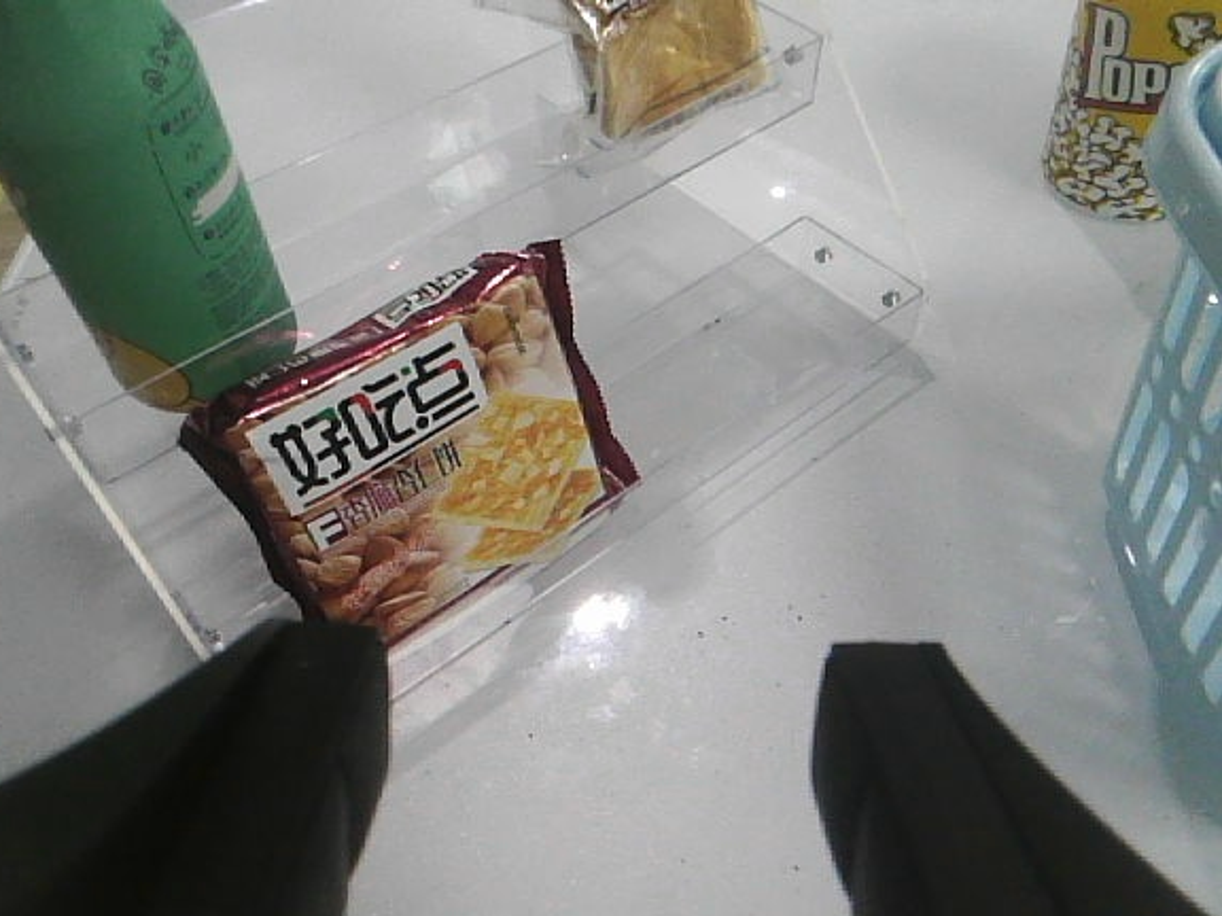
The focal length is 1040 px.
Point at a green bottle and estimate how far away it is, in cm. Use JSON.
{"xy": [88, 104], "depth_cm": 28.1}
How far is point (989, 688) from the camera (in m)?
0.397
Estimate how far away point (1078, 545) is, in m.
0.435
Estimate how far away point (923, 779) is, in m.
0.088
